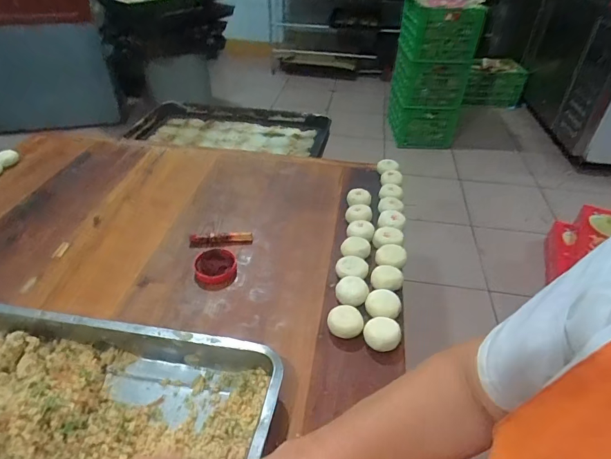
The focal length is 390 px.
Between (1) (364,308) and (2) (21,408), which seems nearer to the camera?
(2) (21,408)

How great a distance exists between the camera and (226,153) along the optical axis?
2.983ft

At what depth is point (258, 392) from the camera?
471mm

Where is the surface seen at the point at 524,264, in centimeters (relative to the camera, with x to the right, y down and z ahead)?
(91.1, 14.5, 164.4)

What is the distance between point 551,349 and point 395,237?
1.417ft

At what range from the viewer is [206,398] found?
482 mm

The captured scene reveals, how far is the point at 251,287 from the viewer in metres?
0.626

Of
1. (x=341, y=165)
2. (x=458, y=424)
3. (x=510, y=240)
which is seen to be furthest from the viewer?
(x=510, y=240)

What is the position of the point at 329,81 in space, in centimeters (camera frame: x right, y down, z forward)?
(15.1, -93.9, 250.0)

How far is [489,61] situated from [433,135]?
73.6 cm

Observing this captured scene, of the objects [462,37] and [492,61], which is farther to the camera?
[492,61]

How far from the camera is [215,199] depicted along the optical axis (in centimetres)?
78.8

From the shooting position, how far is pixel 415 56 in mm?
1773

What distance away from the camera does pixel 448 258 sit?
1.742m

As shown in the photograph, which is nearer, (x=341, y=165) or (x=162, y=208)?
(x=162, y=208)

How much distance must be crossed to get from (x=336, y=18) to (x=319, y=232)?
78.17 inches

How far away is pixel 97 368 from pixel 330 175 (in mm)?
572

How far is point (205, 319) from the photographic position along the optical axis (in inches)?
22.18

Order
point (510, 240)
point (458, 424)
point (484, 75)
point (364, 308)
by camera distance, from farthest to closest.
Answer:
point (484, 75) → point (510, 240) → point (364, 308) → point (458, 424)

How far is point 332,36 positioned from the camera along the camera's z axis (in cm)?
237.4

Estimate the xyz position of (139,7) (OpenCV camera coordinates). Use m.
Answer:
(-0.728, -0.973, 1.729)
